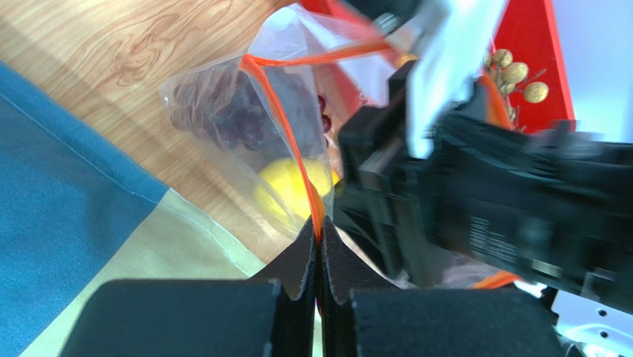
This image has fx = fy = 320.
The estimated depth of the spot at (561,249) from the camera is 10.3 centimetres.
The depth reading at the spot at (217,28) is 30.5 centimetres.
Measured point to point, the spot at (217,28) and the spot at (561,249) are 31.8 centimetres apart.
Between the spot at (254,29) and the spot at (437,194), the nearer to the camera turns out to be the spot at (437,194).
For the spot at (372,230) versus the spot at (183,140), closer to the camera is the spot at (372,230).
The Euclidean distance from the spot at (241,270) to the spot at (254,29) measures 23.2 centimetres.
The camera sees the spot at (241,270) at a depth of 26.3 centimetres.
